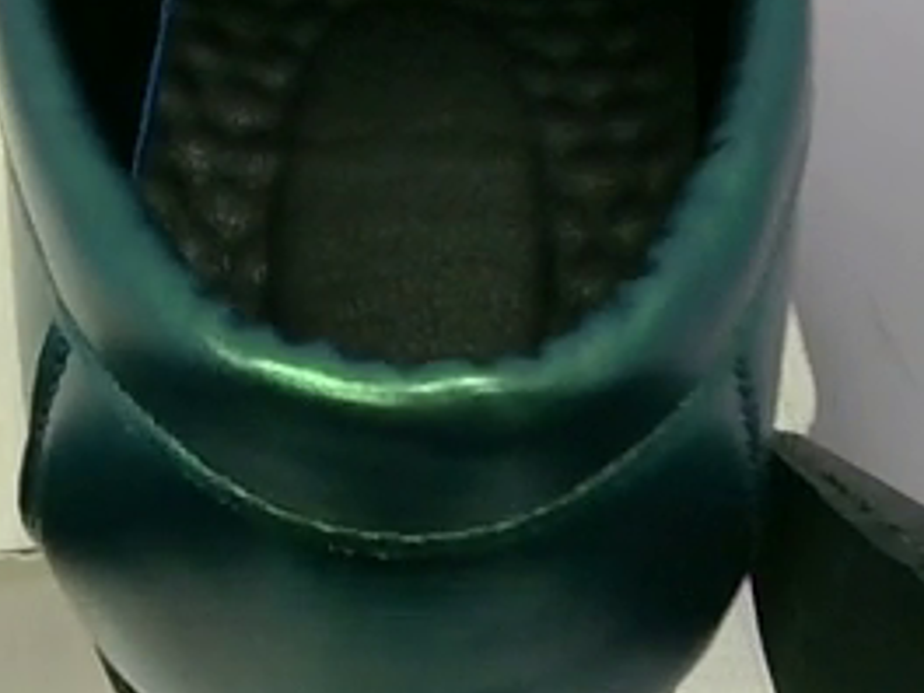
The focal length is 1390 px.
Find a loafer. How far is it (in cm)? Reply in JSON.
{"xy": [449, 131], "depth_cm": 16.3}
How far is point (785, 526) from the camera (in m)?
0.13
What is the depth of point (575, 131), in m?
0.16
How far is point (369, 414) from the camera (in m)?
0.08
